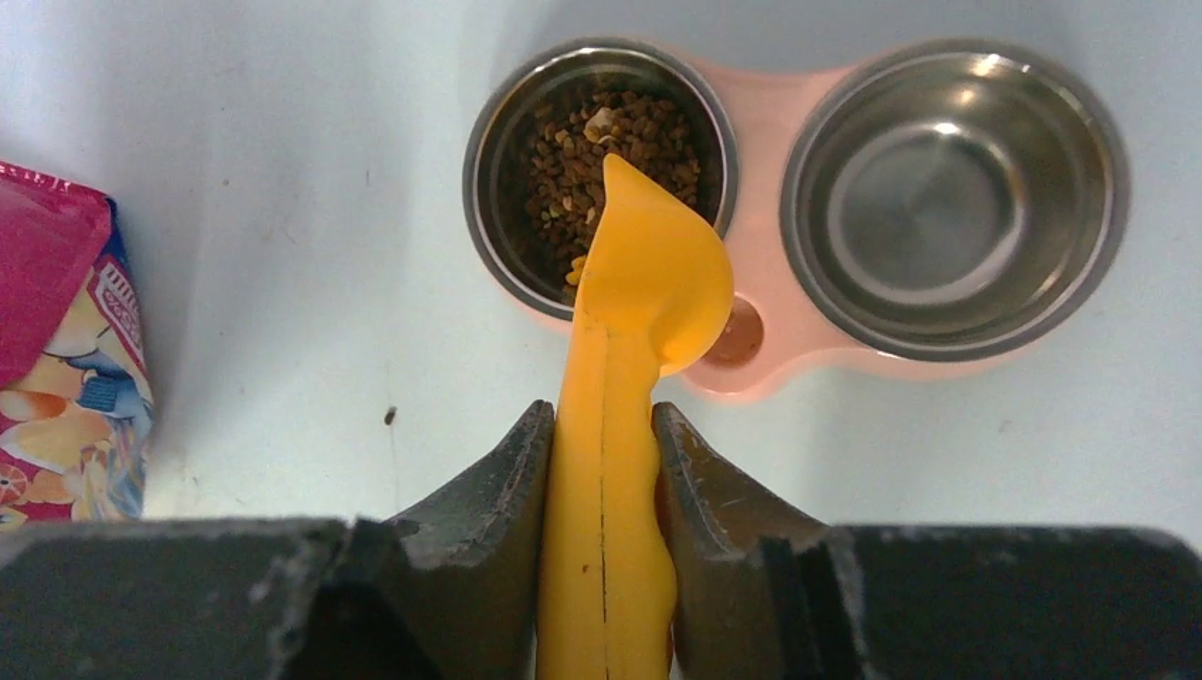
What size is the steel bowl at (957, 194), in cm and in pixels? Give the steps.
Physical span ≈ 13.1 cm
Edge pixels: (955, 41), (955, 360)
Span in pixels = 360 − 41 = 319 px
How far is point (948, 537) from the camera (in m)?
0.034
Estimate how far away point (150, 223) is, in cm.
41.0
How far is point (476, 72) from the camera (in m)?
0.351
